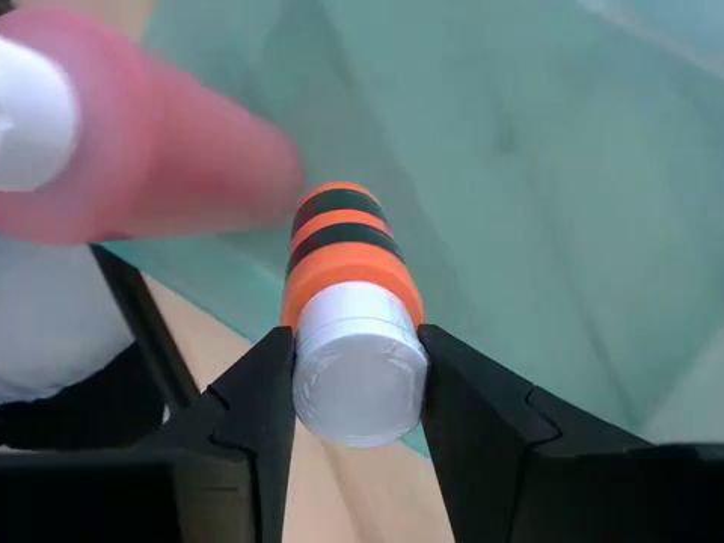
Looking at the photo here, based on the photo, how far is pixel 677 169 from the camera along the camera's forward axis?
20.8 cm

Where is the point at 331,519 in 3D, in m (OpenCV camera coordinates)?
(-0.016, 0.123, 0.242)

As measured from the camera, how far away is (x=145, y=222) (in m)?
0.12

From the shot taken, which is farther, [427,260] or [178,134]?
[427,260]

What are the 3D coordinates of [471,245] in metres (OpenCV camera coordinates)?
(0.047, -0.012, 0.221)

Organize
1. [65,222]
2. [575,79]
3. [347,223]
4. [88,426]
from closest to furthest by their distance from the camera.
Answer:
1. [65,222]
2. [347,223]
3. [575,79]
4. [88,426]

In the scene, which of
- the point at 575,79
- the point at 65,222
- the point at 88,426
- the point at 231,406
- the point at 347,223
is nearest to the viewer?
the point at 231,406

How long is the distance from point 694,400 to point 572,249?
81 millimetres

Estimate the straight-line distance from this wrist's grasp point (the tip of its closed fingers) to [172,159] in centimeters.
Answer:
6.3

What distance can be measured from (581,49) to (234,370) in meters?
0.20

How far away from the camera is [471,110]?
0.21m

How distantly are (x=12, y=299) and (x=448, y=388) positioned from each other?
41.8cm

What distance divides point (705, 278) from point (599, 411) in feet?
0.23

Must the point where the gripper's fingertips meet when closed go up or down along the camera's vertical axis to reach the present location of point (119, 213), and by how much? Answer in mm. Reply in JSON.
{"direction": "up", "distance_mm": 31}

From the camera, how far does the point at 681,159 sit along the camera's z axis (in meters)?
0.21

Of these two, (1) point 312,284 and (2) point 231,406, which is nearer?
(2) point 231,406

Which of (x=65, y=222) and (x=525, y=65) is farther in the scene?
(x=525, y=65)

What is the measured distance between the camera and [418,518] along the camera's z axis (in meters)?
0.24

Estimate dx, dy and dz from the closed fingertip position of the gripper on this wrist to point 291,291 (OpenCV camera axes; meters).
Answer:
(-0.016, -0.014, 0.000)

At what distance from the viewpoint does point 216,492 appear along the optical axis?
1.90 inches

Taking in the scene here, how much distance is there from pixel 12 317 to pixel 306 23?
346 millimetres

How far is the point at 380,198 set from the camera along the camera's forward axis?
0.732ft

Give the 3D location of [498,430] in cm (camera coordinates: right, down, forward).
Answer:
(1.9, 2.2, 7.0)

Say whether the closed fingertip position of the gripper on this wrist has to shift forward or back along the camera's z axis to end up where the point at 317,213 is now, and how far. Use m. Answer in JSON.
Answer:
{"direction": "forward", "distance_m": 0.031}

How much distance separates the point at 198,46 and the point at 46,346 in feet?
1.02

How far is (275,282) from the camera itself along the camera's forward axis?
232mm

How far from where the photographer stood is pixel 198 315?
23.9cm
